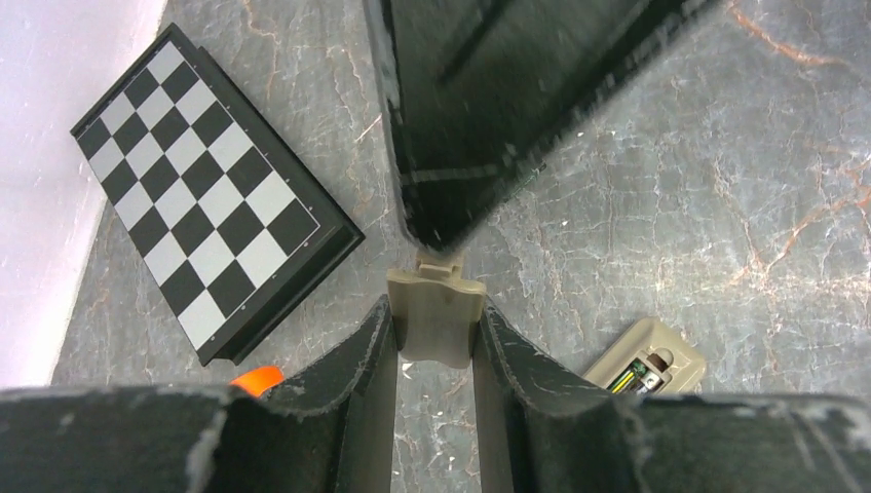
Width-wise, the chessboard comes in at 0.161 m.
The chessboard sits 0.361 m from the camera.
